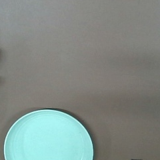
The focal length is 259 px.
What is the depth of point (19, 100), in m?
0.576
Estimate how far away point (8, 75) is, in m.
0.567
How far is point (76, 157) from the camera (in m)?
0.590
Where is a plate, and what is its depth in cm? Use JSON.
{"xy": [49, 150], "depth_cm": 59.2}
